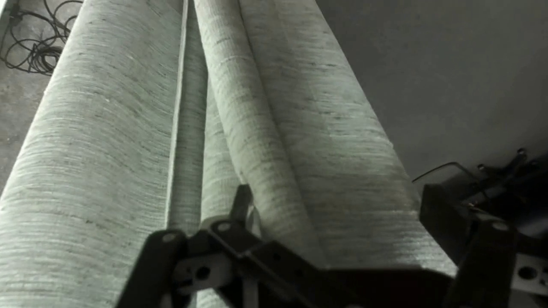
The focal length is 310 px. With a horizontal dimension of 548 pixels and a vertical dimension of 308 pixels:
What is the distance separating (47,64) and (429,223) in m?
1.84

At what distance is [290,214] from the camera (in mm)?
147

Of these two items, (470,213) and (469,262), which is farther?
(470,213)

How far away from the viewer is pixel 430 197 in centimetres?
15.1

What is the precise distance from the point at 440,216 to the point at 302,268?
0.283 feet

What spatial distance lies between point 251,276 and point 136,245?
12.0 cm

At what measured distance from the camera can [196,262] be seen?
0.362 feet

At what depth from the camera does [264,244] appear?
0.10m

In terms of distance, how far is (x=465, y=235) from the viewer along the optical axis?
0.12 meters

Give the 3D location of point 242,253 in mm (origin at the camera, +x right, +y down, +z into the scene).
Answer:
(-10, 30, 95)

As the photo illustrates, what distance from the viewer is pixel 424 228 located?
0.547 ft

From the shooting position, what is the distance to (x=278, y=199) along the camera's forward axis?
152 mm

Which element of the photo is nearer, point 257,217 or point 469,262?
point 469,262

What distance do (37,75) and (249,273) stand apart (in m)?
1.92

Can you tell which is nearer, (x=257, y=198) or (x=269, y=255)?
(x=269, y=255)

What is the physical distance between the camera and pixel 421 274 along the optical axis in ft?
0.31

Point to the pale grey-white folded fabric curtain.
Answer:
(256, 128)

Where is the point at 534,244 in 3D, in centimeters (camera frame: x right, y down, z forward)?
(9.3, 3.2, 11.2)
